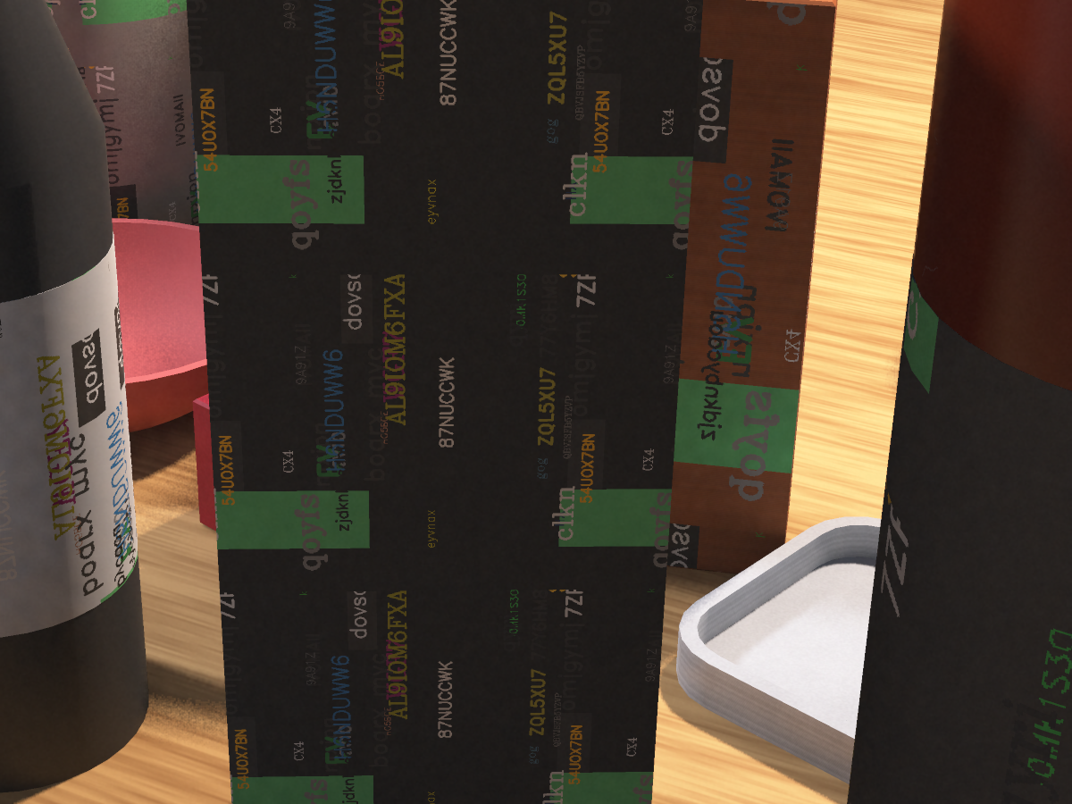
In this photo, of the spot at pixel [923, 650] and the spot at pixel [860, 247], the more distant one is the spot at pixel [860, 247].
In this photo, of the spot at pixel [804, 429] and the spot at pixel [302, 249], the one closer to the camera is the spot at pixel [302, 249].
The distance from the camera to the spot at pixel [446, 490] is 13 inches.
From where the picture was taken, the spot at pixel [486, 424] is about 13 inches away.
